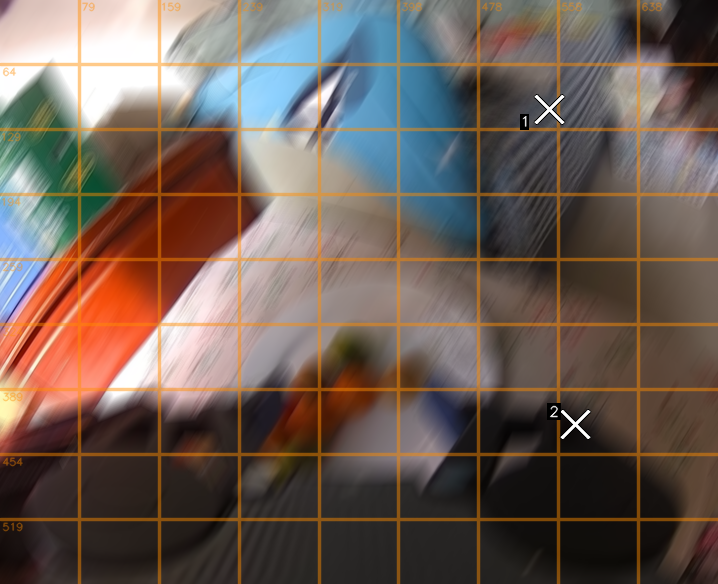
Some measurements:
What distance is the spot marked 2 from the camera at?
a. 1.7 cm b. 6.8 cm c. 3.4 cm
b
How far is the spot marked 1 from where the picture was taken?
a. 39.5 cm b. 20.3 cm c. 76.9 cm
a
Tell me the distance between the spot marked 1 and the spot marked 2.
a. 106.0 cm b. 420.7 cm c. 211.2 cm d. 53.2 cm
d
